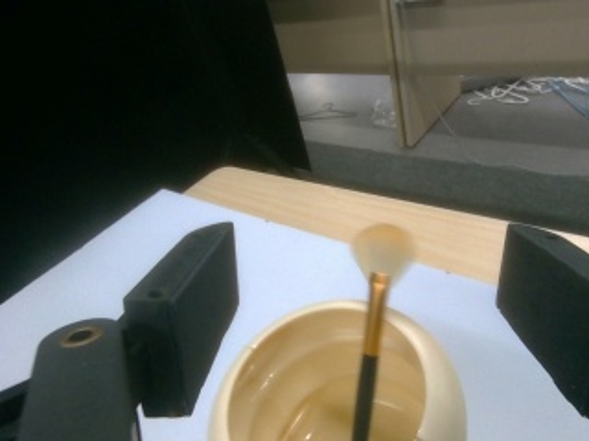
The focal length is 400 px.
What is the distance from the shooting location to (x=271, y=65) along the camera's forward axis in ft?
4.277

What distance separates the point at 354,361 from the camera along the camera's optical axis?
203 millimetres

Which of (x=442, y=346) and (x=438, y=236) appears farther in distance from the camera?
(x=438, y=236)

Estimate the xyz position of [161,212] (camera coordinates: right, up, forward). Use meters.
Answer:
(-0.161, 0.010, 0.505)

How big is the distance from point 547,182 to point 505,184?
0.460ft

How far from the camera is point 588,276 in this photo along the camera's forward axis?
0.223ft

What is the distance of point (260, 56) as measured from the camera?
129.3 cm

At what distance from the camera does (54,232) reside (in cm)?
96.9

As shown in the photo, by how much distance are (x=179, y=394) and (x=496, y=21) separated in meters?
1.519

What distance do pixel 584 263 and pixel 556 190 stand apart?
1.504 meters

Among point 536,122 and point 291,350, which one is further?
point 536,122

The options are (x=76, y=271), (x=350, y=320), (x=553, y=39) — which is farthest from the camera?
(x=553, y=39)

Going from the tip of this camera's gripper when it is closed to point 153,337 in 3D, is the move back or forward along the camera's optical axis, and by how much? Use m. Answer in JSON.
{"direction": "back", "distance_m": 0.041}

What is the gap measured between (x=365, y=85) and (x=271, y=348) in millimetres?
2363

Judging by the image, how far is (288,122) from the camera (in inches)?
56.11

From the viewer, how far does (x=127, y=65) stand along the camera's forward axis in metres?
1.066

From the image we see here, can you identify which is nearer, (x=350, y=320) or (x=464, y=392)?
(x=350, y=320)

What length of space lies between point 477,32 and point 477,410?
4.619 ft

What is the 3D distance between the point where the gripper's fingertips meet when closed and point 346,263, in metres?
0.242

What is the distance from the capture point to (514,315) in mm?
91

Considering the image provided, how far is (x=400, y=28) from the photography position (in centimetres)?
143.4

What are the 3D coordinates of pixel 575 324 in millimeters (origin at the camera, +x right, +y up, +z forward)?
(53, -20, 71)

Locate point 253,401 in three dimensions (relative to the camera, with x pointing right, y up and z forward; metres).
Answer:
(-0.018, -0.081, 0.180)

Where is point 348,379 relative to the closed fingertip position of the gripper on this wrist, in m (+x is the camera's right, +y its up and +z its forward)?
(0.010, -0.078, 0.099)

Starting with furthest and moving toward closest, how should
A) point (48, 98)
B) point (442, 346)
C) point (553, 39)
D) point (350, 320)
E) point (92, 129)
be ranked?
point (553, 39) → point (92, 129) → point (48, 98) → point (442, 346) → point (350, 320)

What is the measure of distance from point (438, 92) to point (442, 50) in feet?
1.310

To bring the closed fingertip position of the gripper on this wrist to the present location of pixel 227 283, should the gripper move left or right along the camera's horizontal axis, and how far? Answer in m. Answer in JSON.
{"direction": "left", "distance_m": 0.034}
